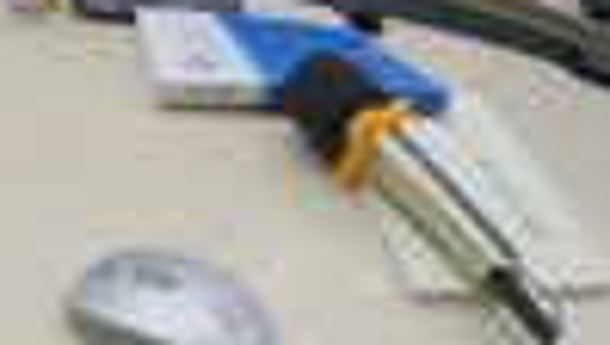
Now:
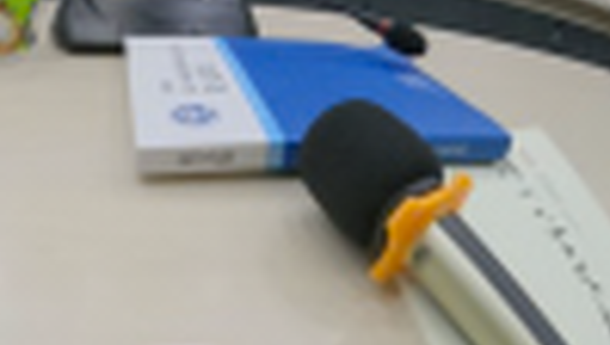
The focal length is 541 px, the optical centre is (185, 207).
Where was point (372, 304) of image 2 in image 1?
[340, 195]
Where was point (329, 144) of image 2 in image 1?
[305, 78]
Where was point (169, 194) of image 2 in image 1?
[183, 119]
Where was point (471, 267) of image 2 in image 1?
[411, 164]
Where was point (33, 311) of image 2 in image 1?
[90, 185]
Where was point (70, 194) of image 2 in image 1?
[106, 115]
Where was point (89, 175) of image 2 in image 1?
[119, 104]
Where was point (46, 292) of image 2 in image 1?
[98, 174]
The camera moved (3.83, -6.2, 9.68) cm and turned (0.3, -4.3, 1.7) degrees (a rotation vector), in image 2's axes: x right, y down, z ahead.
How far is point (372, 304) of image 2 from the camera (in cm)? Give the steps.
In image 1: (340, 195)
Lens distortion: too large to triangulate
Estimated depth ≈ 27.3 cm
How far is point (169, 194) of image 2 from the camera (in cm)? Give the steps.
In image 1: (183, 119)
Lens distortion: small
Without the rotation = (183, 119) rotated by (-0.3, 4.3, -1.7) degrees = (221, 121)
Shift in y = 121 - 194 = -73 px
Pixels from centre = 121 - 207 = -86 px
Depth = (focal length · move down - pixels from centre · move ahead) / shift = (541 · (-6.2) - (-86) · 9.68) / (-73) = (-3354.2 - (-832.48)) / (-73) = -2521.72 / (-73) = 34.5 cm
